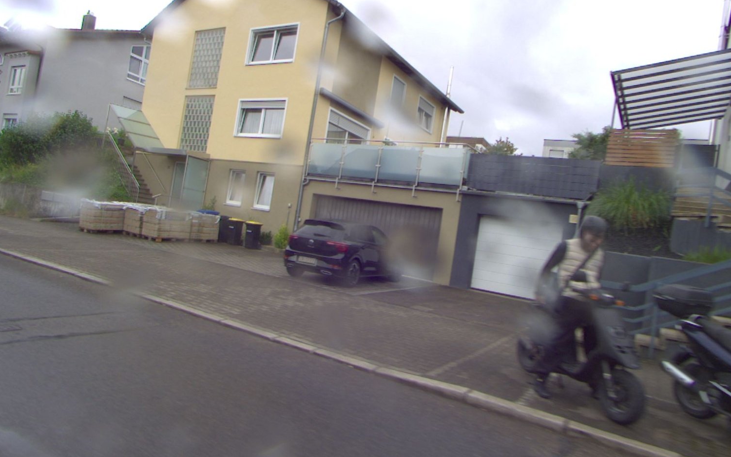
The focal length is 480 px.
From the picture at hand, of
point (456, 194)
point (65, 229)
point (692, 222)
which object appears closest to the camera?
point (692, 222)

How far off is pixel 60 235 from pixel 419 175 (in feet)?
35.3

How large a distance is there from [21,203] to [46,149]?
11.7 feet

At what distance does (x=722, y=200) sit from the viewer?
10.5 metres

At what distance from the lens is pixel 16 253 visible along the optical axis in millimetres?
9950

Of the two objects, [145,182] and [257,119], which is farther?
[145,182]

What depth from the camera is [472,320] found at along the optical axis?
8803mm

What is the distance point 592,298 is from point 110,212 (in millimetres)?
15022

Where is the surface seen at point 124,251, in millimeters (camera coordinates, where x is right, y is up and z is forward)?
(-6197, -568, 12374)

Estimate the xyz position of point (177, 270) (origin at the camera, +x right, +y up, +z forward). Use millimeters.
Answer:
(-4023, -868, 10310)

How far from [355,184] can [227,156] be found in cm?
632

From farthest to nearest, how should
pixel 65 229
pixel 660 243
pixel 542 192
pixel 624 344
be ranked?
pixel 65 229
pixel 542 192
pixel 660 243
pixel 624 344

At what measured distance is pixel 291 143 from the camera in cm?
1749

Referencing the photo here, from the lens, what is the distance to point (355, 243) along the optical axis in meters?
10.8

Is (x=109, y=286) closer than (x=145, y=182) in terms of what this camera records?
Yes

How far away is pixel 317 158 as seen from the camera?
17.1 meters

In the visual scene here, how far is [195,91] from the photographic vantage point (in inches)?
810

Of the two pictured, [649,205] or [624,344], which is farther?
[649,205]

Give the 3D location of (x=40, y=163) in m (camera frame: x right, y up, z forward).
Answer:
(-12.93, 2.49, 19.15)

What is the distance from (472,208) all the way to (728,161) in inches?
293

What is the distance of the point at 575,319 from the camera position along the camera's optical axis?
4733mm

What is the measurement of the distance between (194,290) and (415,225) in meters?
8.24

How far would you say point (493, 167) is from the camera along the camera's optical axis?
13.8 metres
